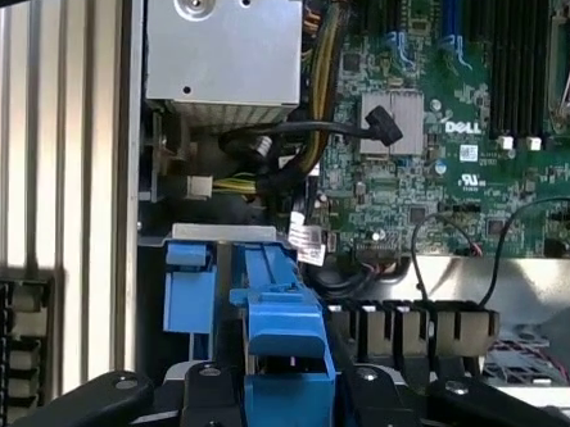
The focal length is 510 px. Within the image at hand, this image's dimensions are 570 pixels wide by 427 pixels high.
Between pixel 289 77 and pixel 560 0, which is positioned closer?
pixel 289 77

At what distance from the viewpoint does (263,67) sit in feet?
0.667

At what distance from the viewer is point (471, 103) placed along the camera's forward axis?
373mm

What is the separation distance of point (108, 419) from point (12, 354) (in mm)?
283

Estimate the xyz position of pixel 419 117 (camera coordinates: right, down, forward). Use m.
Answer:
(0.092, -0.067, 0.355)

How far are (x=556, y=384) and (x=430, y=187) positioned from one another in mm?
144

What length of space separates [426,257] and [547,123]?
0.131 metres

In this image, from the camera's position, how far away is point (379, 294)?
0.387m

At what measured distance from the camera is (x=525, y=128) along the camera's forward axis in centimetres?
37.3

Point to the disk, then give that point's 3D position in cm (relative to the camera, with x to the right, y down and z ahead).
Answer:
(281, 321), at (-0.1, 2.6, 12.3)

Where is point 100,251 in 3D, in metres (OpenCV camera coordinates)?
(-0.136, 0.028, 0.363)

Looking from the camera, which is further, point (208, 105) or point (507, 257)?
point (507, 257)

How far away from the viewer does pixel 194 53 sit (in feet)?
0.652

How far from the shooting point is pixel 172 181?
234 mm

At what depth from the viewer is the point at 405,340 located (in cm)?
29.8

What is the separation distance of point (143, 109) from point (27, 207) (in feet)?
0.671

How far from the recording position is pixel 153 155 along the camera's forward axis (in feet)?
0.726

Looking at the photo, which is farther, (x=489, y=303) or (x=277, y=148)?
(x=489, y=303)
